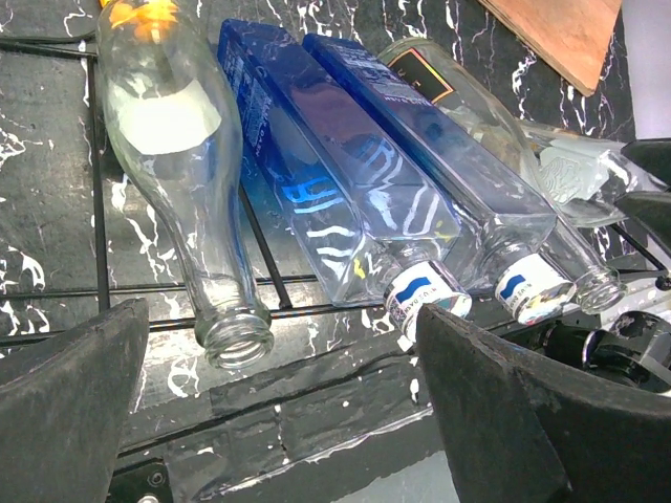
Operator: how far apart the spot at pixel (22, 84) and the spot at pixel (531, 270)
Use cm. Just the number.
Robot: 38.0
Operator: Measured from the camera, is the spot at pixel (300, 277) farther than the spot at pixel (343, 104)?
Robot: Yep
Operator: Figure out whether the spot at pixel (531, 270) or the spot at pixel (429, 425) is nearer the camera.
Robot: spot at pixel (531, 270)
